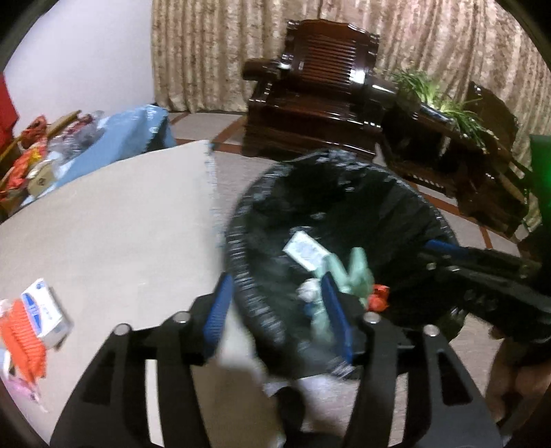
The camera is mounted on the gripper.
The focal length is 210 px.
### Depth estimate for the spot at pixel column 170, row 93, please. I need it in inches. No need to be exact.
71 in

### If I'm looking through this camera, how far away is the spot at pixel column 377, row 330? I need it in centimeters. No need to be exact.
6 cm

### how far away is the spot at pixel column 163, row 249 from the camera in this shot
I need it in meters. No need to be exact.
0.25 m

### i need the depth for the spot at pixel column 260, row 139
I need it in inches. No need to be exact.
47 in

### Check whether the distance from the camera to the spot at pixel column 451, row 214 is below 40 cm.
no

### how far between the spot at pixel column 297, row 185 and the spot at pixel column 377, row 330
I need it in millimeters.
290 mm

